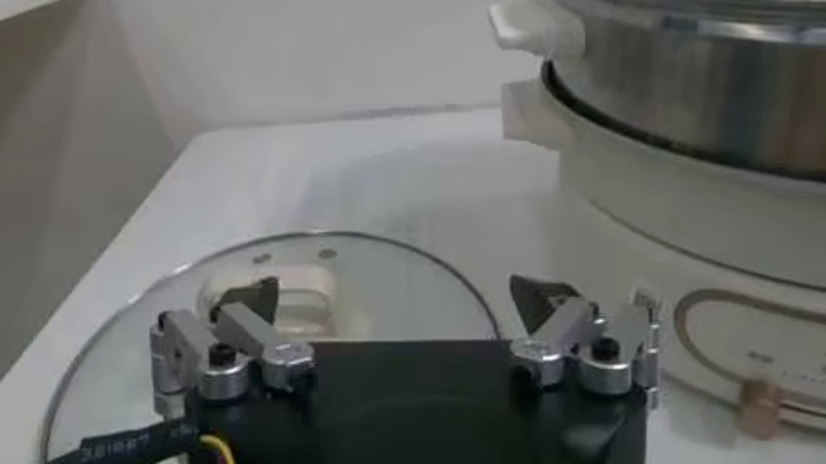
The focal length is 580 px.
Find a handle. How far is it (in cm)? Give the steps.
Location: (538, 27)
Edges: (492, 25), (582, 25)
Apparent size = 582 − 492 = 90 px
Physical size ≈ 5.0 cm
Distance = focal length × physical size / apparent size = 580 × 5.0 / 90 = 32.2 cm
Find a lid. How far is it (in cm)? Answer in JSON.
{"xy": [366, 289], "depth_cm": 42.5}
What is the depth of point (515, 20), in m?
0.329
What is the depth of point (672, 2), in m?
0.242
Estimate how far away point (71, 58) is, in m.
0.728
